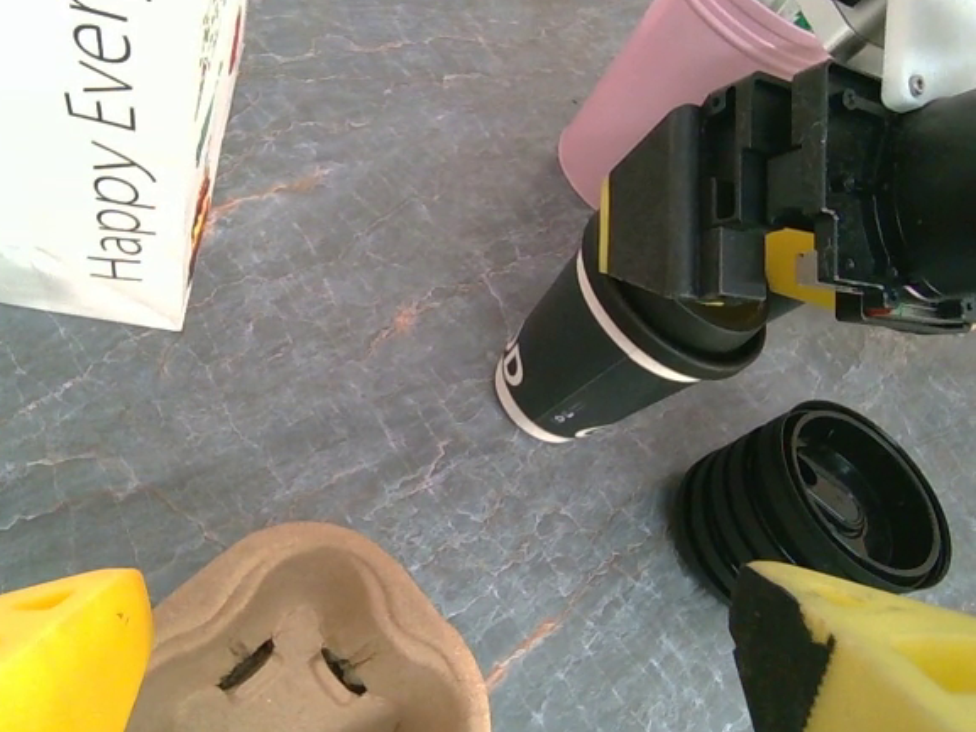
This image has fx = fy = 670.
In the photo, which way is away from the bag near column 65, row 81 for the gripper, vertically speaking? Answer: down
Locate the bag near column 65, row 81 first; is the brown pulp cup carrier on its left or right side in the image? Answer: right
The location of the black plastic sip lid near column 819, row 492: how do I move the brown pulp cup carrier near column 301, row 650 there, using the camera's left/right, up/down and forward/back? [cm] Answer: right by 22.6 cm, then up by 4.2 cm, then forward by 6.8 cm
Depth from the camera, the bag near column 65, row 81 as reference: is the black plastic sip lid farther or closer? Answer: farther
